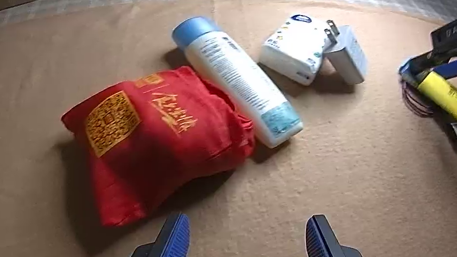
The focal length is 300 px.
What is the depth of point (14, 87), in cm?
24.5
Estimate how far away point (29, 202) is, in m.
0.191
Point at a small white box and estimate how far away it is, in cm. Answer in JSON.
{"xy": [349, 54], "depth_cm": 25.4}
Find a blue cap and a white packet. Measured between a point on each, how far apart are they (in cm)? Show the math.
Blue cap: at (196, 29), depth ≈ 26.3 cm
White packet: at (295, 47), depth ≈ 26.4 cm
Offset across the image ≈ 9.3 cm
Depth offset = 26.4 - 26.3 = 0.1 cm
Straight-line distance = √(offset across the image² + depth offset²) = √(9.3² + 0.1²) = 9.3 cm
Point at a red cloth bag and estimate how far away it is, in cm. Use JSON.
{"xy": [153, 144], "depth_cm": 17.9}
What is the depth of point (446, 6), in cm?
44.7
